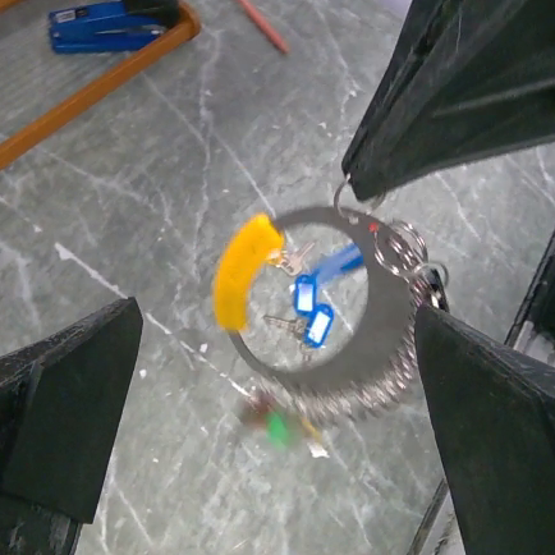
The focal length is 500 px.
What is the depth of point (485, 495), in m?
0.10
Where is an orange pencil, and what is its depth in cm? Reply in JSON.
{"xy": [271, 33], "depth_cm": 67.7}
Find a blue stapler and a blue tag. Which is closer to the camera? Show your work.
Blue stapler: at (123, 24), depth ≈ 58.2 cm
Blue tag: at (322, 317), depth ≈ 51.3 cm
Comparison: 51.3 < 58.2
Answer: blue tag
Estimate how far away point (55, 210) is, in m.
0.50
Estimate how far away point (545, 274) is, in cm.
60.6
